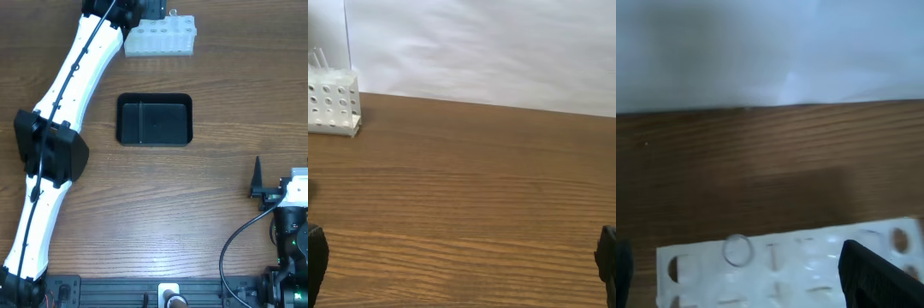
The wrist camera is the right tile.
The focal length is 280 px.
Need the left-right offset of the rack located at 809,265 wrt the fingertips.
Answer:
44 millimetres right
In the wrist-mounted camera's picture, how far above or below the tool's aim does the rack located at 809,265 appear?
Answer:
67 millimetres down
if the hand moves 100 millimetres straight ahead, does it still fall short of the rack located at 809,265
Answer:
No
